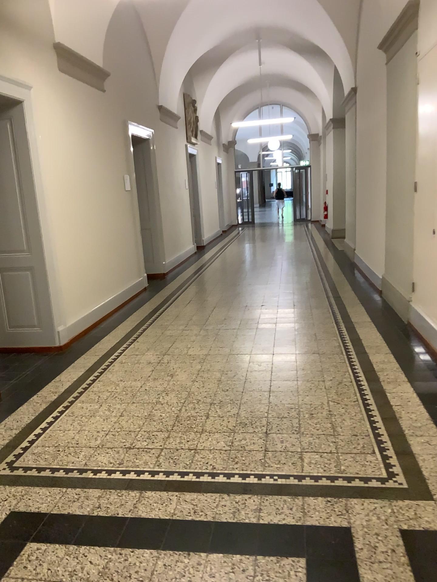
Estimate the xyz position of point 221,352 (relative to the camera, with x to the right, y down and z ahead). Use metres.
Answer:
(0.01, 0.58, 4.43)

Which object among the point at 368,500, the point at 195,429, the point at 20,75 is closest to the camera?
the point at 368,500

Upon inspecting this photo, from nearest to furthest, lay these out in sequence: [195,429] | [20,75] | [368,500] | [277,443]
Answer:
1. [368,500]
2. [277,443]
3. [195,429]
4. [20,75]

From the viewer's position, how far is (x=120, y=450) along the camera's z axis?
2.84 metres

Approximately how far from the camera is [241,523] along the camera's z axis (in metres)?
2.17

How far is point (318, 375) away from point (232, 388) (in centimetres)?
70

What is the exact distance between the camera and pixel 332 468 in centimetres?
255

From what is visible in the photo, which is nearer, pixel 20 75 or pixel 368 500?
pixel 368 500

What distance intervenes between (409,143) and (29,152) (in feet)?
11.6

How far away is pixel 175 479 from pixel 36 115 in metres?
3.65

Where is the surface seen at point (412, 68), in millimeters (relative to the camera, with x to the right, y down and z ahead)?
(1810, -2081, 4551)

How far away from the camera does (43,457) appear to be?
9.23 ft

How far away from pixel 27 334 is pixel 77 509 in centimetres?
281

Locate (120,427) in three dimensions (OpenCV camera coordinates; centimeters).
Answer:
(-64, 89, 312)

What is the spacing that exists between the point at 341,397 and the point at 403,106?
311cm

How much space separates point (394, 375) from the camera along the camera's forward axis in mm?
3650

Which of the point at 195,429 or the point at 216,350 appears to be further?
the point at 216,350

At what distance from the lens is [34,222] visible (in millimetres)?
4516

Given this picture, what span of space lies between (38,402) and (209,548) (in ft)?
6.69

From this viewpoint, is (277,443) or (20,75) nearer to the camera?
(277,443)

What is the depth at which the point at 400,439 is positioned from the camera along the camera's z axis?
2.79 m

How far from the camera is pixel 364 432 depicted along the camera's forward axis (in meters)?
2.89

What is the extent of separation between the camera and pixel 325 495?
7.62ft
